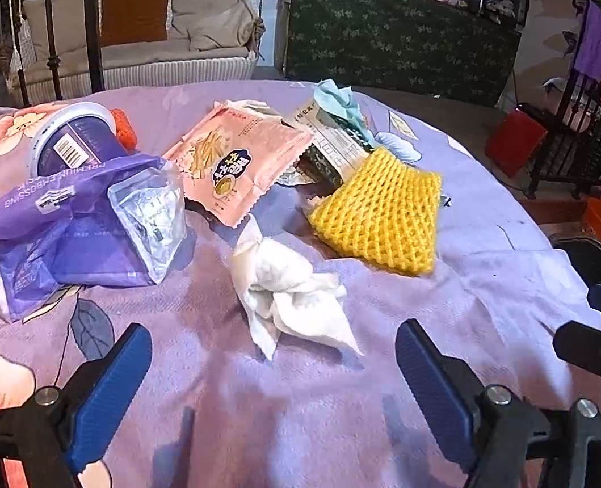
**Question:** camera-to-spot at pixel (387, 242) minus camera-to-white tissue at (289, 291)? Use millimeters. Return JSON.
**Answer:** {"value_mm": 61}

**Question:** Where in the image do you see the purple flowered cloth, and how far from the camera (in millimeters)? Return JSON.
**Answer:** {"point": [273, 444], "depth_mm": 133}

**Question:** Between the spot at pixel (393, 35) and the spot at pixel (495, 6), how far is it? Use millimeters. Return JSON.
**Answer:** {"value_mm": 1076}

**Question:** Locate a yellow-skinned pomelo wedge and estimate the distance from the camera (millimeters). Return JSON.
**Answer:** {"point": null, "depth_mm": null}

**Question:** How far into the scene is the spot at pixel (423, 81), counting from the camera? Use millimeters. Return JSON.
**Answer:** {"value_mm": 2241}

